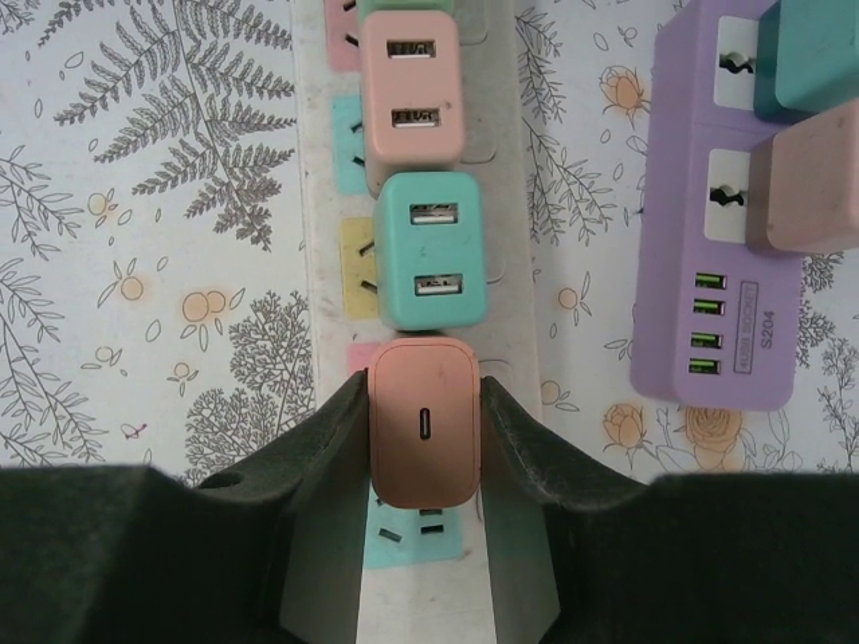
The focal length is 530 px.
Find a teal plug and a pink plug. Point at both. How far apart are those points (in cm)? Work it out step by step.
Teal plug: at (430, 247), depth ≈ 13.3 cm
Pink plug: at (426, 444), depth ≈ 13.0 cm
Gap in the image plane ≈ 4.9 cm
Depth gap = 13.3 - 13.0 = 0.3 cm
Distance = sqrt(gap in the image plane^2 + depth gap^2) = sqrt(4.9^2 + 0.3^2) = 4.9 cm
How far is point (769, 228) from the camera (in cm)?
17.9
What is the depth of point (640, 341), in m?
0.213
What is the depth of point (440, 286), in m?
0.135
